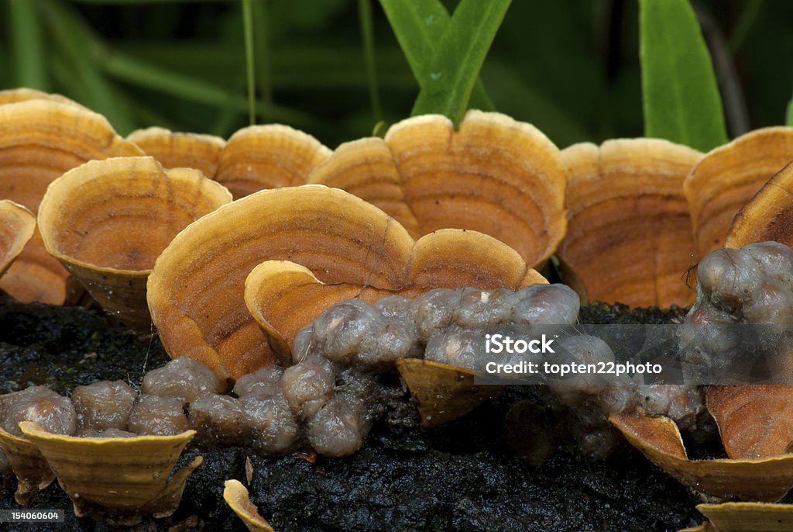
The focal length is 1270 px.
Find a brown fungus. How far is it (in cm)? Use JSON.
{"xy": [460, 179], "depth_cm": 18.6}
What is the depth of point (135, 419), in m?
0.148
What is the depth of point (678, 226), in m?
0.191
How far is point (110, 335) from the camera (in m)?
0.179
